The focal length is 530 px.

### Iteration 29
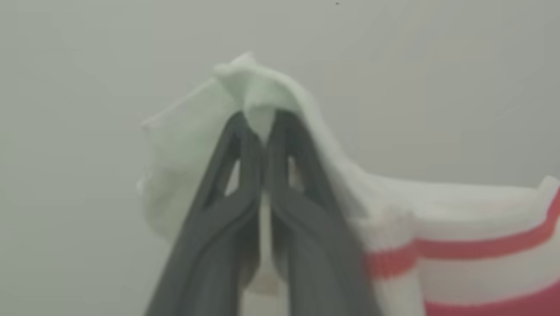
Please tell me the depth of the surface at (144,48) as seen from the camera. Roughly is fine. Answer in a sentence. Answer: The depth at the surface at (144,48) is 494 mm.

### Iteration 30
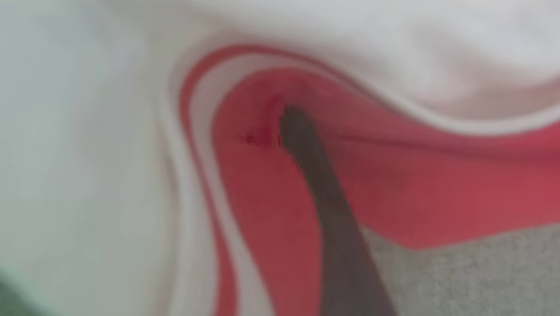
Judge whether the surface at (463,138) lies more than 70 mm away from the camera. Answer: Yes.
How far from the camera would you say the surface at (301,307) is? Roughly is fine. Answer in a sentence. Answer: The camera's distance to the surface at (301,307) comes out to 69 mm.
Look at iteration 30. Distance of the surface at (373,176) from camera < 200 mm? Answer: Yes.
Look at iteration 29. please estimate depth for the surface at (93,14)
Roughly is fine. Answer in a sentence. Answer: The camera's distance to the surface at (93,14) comes out to 469 mm.
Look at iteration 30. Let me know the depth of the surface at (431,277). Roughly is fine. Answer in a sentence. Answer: The surface at (431,277) is at a depth of 115 mm.
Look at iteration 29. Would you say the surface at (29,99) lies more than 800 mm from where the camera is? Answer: No.
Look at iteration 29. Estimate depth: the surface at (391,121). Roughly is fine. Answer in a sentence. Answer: The range from the camera to the surface at (391,121) is 556 mm.
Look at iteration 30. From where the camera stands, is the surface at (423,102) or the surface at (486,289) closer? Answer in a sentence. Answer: Between the surface at (423,102) and the surface at (486,289), the one more in the foreground is the surface at (423,102).
